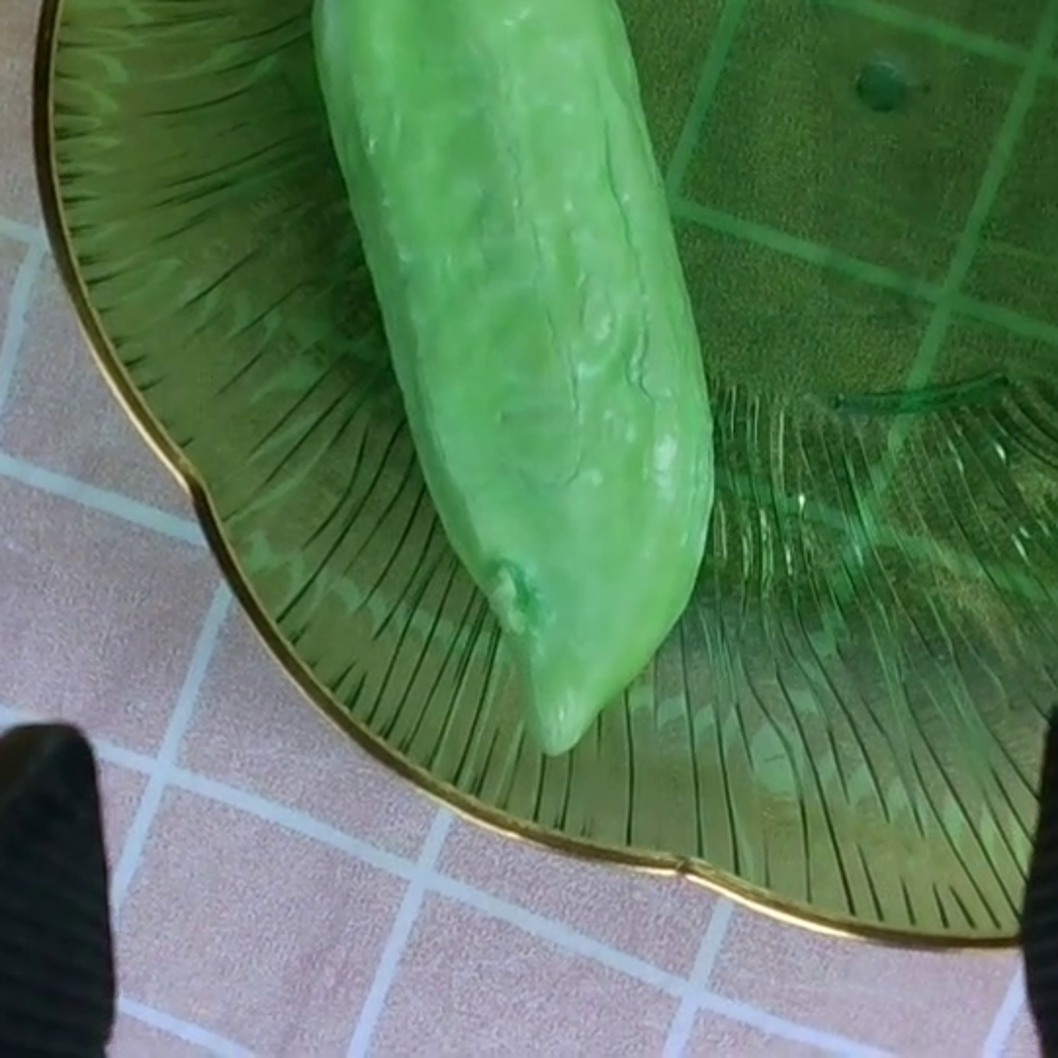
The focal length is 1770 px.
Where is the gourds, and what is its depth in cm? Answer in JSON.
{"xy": [513, 276], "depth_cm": 24.8}
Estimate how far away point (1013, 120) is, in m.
0.29
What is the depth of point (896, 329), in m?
0.29
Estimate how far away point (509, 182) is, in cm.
24.7
